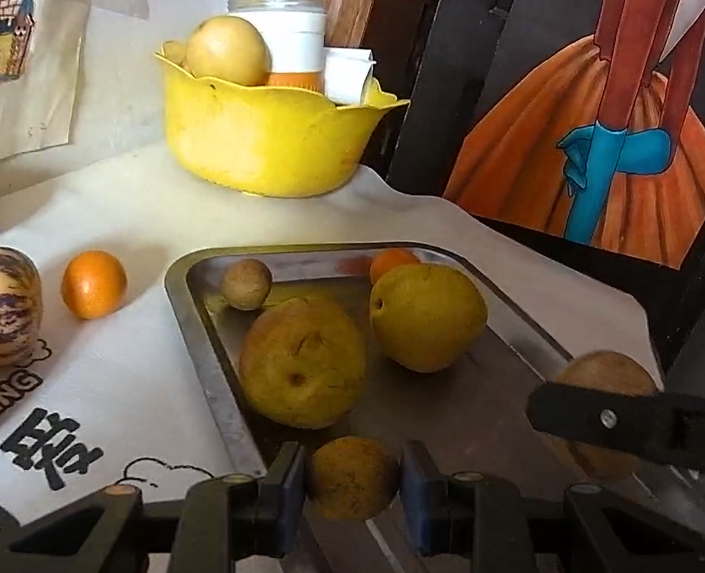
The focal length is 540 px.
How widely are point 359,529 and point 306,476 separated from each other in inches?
2.66

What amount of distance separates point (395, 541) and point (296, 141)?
285 mm

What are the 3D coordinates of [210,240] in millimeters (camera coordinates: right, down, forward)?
(-92, -30, 342)

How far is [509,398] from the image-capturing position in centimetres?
27.0

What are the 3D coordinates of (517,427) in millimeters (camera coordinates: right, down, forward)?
(82, 69, 250)

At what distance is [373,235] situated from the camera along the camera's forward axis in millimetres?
418

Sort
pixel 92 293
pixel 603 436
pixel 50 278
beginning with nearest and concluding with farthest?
1. pixel 603 436
2. pixel 92 293
3. pixel 50 278

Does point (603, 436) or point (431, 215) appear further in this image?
point (431, 215)

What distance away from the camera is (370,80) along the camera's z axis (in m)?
0.481

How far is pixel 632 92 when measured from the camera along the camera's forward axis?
0.766 meters

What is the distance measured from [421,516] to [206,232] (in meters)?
0.290

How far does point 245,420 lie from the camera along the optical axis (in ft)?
0.647

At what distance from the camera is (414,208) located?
0.501m

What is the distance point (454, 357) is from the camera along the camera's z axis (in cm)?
26.0

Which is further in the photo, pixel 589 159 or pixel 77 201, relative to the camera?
pixel 589 159

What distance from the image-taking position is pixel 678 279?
1010 millimetres

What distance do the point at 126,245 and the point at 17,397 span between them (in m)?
0.143
